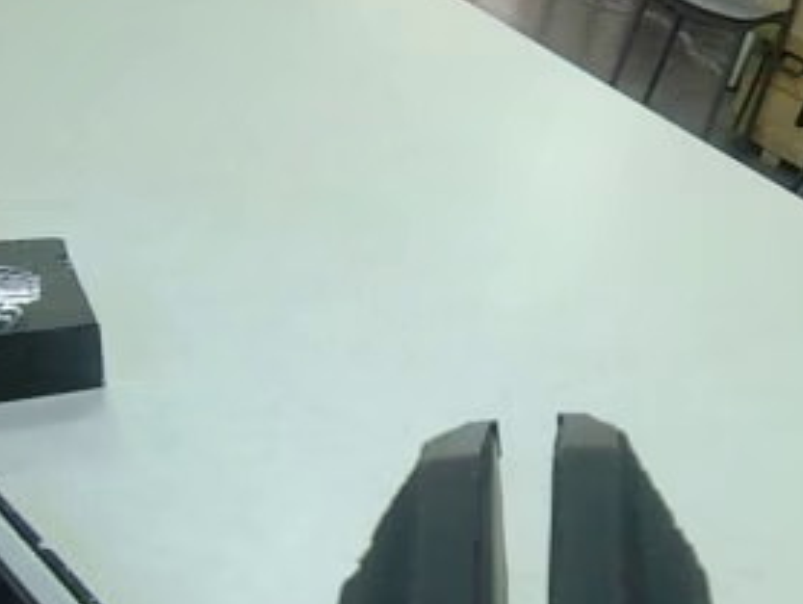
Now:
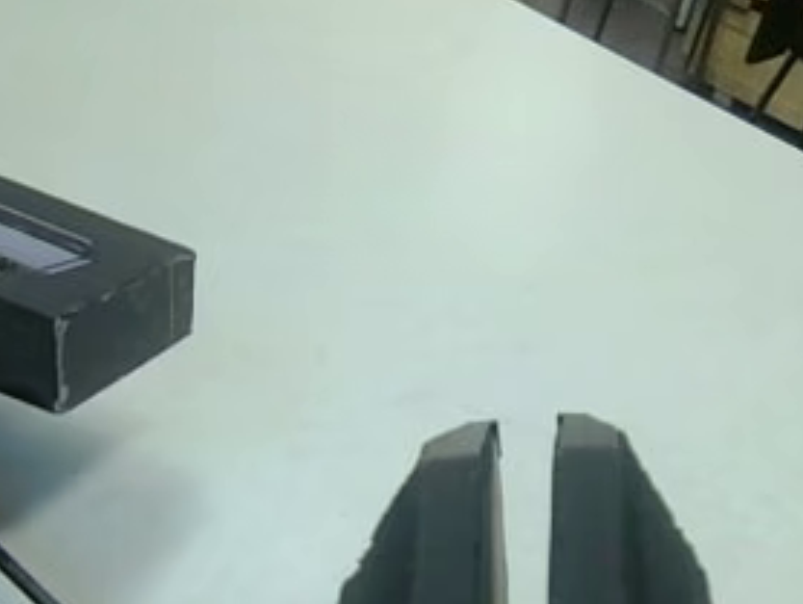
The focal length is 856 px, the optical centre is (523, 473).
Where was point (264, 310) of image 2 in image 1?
[347, 379]
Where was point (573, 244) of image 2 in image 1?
[641, 322]
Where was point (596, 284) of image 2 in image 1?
[663, 364]
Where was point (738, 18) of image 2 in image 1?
[789, 82]
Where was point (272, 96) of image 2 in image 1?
[357, 163]
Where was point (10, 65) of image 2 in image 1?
[113, 123]
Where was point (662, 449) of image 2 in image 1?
[727, 537]
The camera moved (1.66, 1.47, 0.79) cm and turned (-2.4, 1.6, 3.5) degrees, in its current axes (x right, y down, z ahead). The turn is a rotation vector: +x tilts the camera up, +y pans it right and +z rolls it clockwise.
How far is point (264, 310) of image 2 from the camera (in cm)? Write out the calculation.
In image 1: (347, 379)
Lens distortion: small
Without the rotation = (347, 379) rotated by (2.4, -1.6, -3.5) degrees = (314, 354)
Disparity in x = 314 - 264 = 50 px
Pixels from centre = 314 - 523 = -209 px
Depth = (focal length * move right - pixels from centre * move ahead) / disparity = (856 * 1.66 - (-209) * 0.79) / 50 = (1420.96 - (-165.11)) / 50 = 1586.07 / 50 = 31.7 cm
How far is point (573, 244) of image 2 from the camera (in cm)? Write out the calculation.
In image 1: (641, 322)
Lens distortion: small
Without the rotation = (641, 322) rotated by (2.4, -1.6, -3.5) degrees = (607, 279)
Disparity in y = 279 - 244 = 35 px
Pixels from centre = 279 - 473 = -194 px
Depth = (focal length * move down - pixels from centre * move ahead) / disparity = (856 * 1.47 - (-194) * 0.79) / 35 = (1258.32 - (-153.26)) / 35 = 1411.58 / 35 = 40.3 cm
